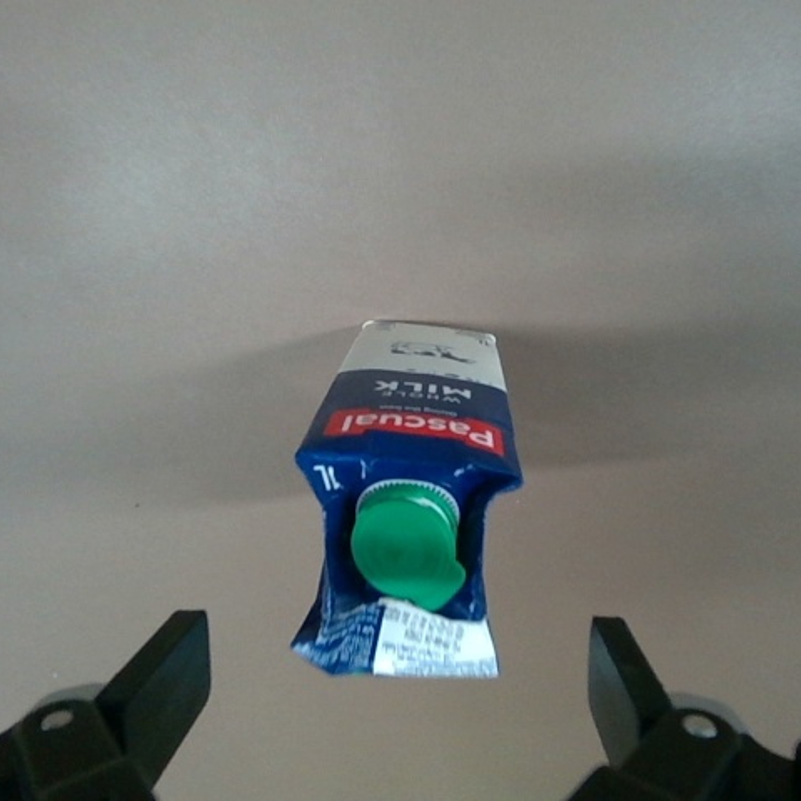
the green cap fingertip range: 29mm
